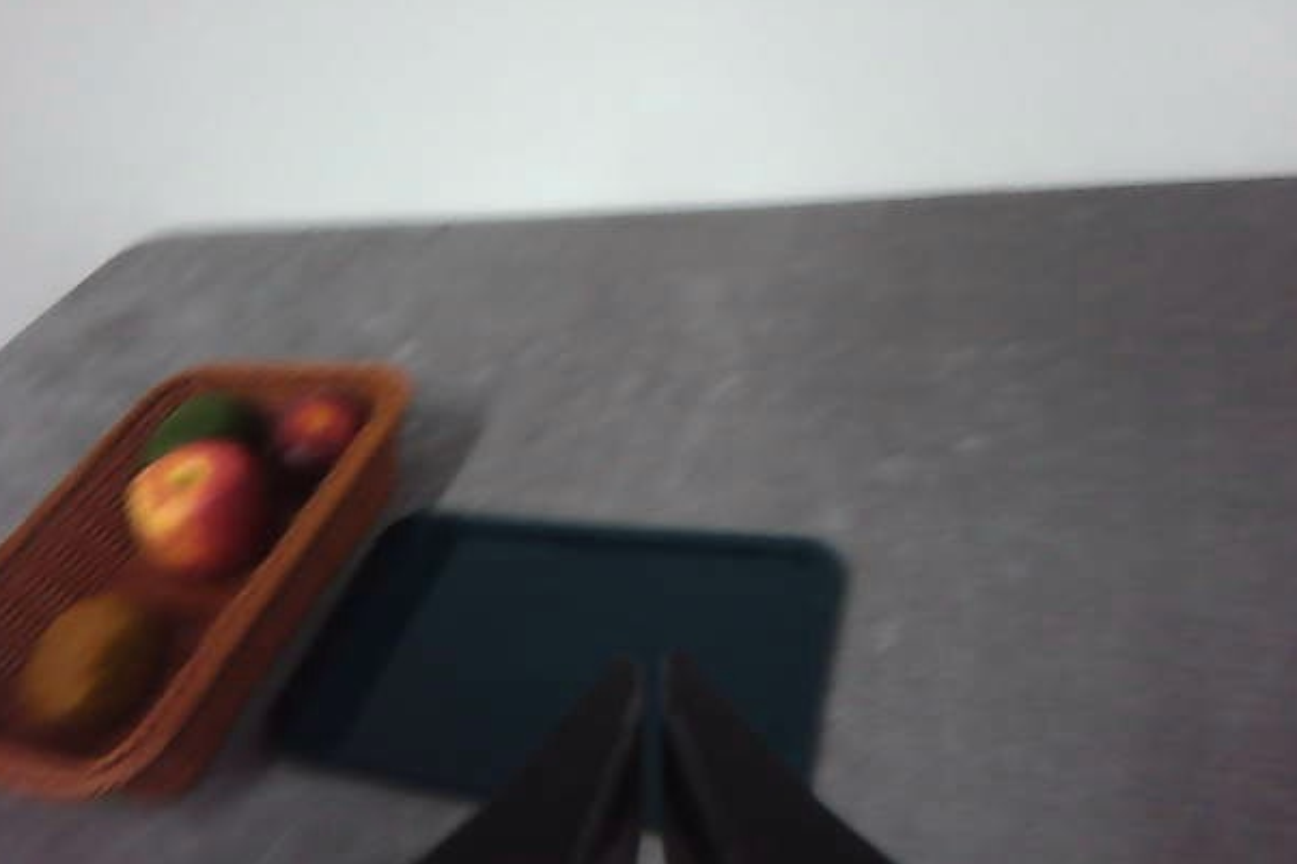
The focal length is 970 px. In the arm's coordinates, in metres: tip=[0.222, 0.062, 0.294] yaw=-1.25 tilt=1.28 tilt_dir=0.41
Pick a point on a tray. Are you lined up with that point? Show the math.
Tray: pixel (587, 640)
Where the gripper would land if it went straight down: below the picture
Offset right in the picture ≈ -0.099 m
Offset up in the picture ≈ 0.242 m
Picture right, in the arm's axes = (cos(yaw), sin(yaw)) = (cos(-1.25), sin(-1.25)) = (0.315, -0.949)
Picture up, in the arm's axes = (-sin(yaw), cos(yaw)) = (0.949, 0.315)
Move = offset right · picture right + offset up · picture up = -0.099 · (0.315, -0.949) + 0.242 · (0.949, 0.315) = (0.198, 0.170) m
Target = tip + move = (0.222, 0.062) + (0.198, 0.170) = (0.420, 0.232) m
Length of the move = √(0.198² + 0.170²) = 0.261 m
Lined up (within 0.02 m)? 0.261 ≥ 0.02, so no
